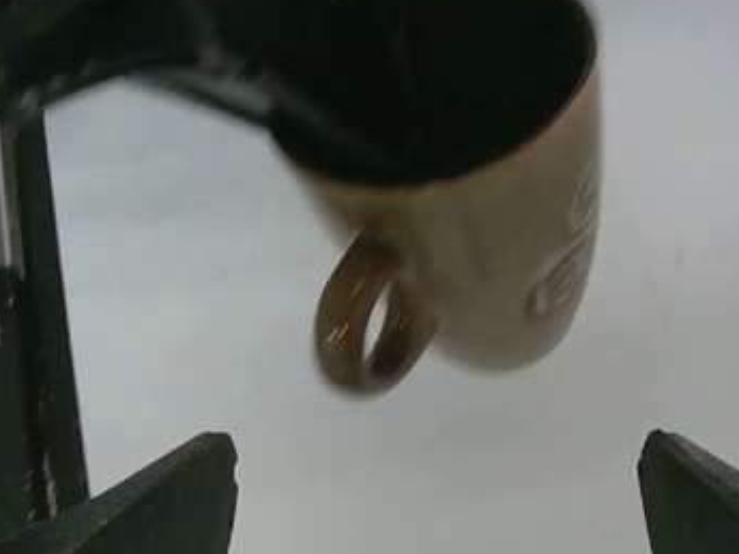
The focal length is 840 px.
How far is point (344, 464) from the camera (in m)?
0.414
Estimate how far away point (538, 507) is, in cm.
41.8
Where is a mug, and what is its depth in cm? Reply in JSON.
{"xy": [473, 243], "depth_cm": 16.0}
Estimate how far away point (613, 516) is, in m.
0.421
